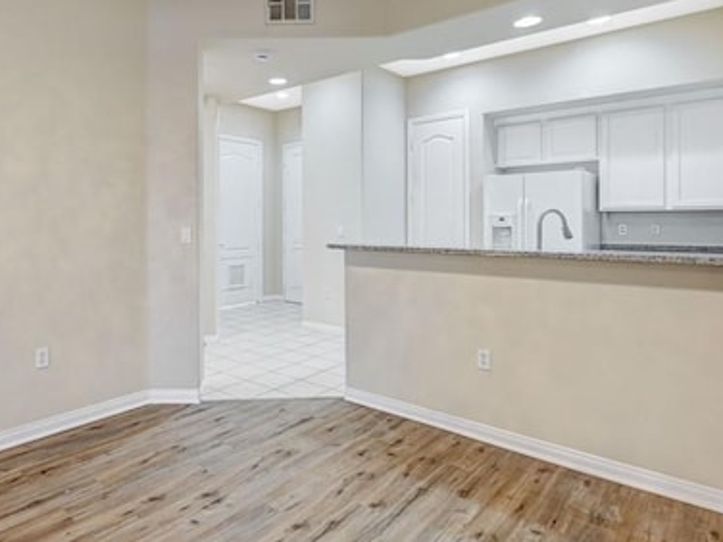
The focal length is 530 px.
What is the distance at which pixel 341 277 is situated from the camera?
5809 mm

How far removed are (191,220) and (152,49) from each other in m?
1.19

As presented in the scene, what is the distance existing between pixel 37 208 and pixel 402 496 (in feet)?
7.95

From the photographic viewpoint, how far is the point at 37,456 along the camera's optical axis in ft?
8.66

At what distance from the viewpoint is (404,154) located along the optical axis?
6251 mm

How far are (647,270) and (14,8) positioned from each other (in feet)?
11.5

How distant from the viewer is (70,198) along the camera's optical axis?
2.88 metres

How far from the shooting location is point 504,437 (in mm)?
3209

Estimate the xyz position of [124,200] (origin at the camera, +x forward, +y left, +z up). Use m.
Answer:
(3.19, 1.55, 0.46)

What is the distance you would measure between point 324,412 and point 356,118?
324 cm

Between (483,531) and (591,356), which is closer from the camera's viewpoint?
(483,531)

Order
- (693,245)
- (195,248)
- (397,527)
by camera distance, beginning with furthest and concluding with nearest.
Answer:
(693,245)
(195,248)
(397,527)

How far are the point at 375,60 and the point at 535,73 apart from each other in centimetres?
213

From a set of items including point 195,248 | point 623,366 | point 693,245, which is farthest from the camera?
point 693,245

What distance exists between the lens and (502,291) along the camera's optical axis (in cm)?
316

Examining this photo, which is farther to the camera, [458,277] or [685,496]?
[458,277]

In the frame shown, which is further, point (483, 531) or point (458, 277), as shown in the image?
point (458, 277)

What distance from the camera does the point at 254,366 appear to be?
178 inches

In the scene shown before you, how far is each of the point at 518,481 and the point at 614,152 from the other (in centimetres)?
364

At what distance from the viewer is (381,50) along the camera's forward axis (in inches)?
148

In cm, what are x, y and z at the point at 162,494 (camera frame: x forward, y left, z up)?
(240, 92, -102)

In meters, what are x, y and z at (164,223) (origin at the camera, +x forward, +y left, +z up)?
(3.38, 1.34, 0.32)

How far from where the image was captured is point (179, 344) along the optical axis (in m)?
3.50
